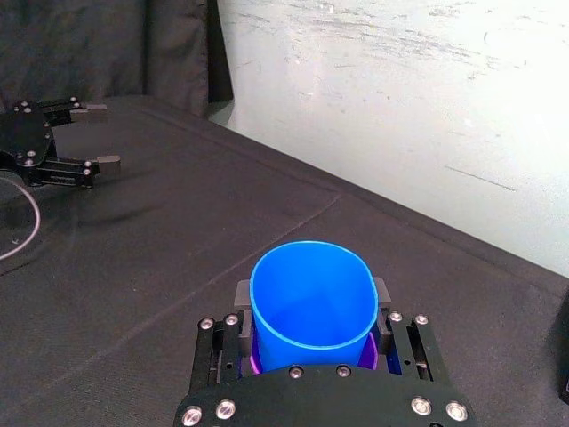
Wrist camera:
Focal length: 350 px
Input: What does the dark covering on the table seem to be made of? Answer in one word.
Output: Fabric
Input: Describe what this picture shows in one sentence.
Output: A black gripper is around a blue cup with a purple item beneath it, above a dark cloth-covered surface, with another black gripper at the left and a scuffed white wall behind.
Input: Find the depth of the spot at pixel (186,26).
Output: 77.1 cm.
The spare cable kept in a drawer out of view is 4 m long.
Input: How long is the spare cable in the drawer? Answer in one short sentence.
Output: The spare cable is 4 m long.
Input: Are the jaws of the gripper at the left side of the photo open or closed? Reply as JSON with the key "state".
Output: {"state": "open"}
